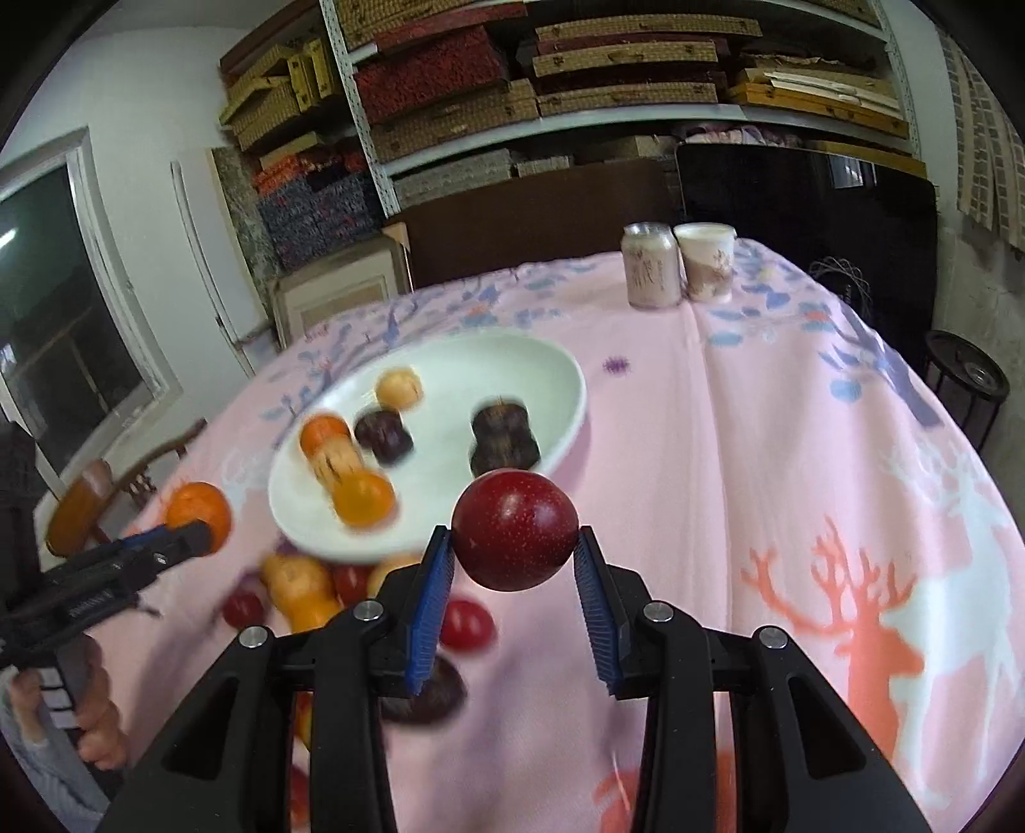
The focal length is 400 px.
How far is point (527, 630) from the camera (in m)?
0.178
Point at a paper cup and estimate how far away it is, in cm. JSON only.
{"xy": [705, 262], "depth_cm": 36.5}
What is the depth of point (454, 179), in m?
1.061
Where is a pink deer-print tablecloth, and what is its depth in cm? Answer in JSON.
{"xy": [801, 449], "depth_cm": 20.0}
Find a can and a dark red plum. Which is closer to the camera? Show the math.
Can: pixel (652, 263), depth ≈ 37.6 cm
Dark red plum: pixel (514, 537), depth ≈ 10.7 cm
Compare the depths: 10.7 < 37.6
Closer to the camera: dark red plum
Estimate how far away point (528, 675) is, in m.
0.158
